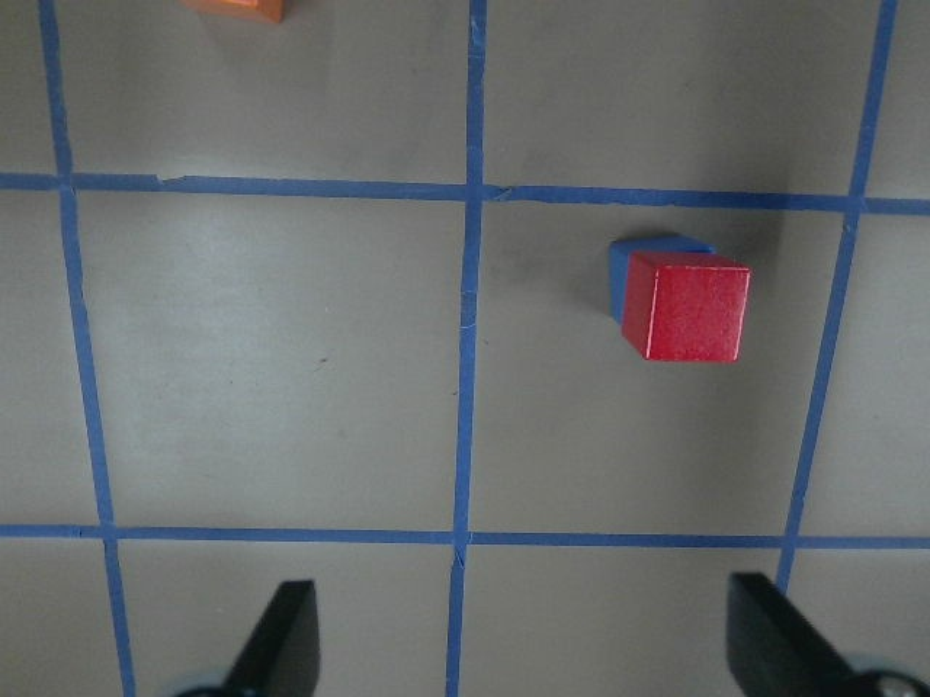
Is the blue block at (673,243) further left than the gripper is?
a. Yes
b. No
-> b
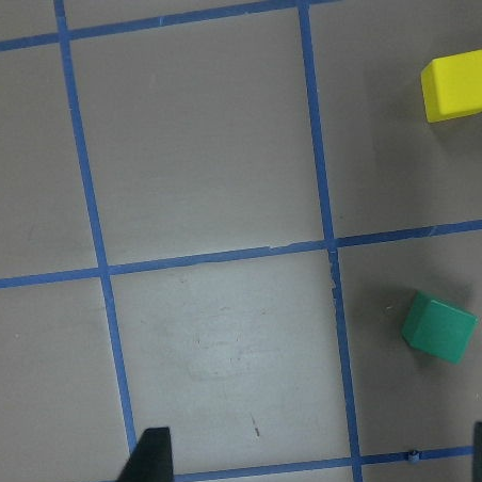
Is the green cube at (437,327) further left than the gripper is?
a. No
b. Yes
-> a
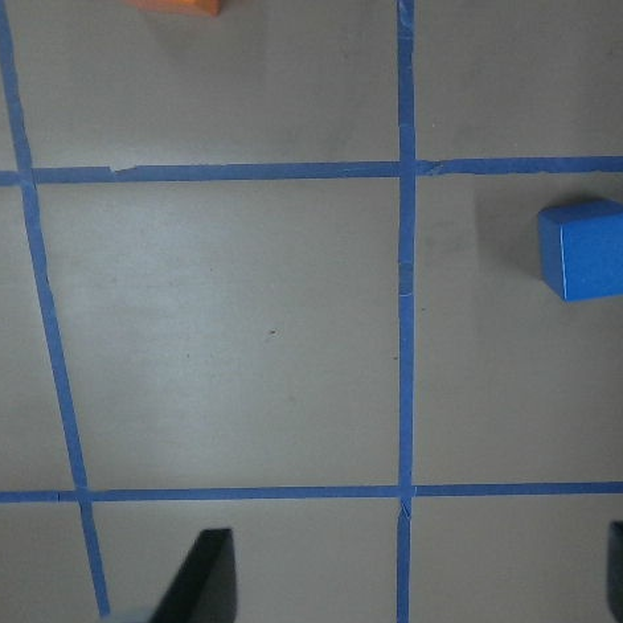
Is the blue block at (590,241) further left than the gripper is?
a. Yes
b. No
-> b
